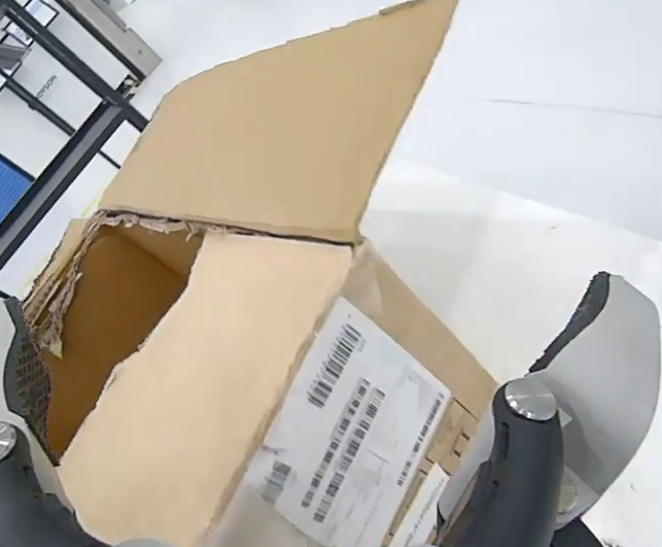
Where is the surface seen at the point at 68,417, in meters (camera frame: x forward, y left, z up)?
(0.418, 0.229, -0.125)

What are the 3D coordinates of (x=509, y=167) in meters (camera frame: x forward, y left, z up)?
(1.286, -0.451, 0.272)

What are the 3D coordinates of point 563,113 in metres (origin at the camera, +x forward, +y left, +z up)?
(1.265, -0.591, 0.408)

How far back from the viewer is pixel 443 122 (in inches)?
60.86

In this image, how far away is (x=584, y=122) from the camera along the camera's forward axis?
3.979ft

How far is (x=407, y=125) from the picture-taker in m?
1.655

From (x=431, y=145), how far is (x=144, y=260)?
1.248 metres

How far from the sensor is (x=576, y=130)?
121.5 cm

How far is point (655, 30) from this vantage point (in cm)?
122.4

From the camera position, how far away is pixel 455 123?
1509mm

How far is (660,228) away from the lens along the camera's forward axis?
96.7cm

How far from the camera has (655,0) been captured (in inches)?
50.19

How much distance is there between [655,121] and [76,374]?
1238 millimetres

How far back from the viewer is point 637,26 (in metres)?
1.265
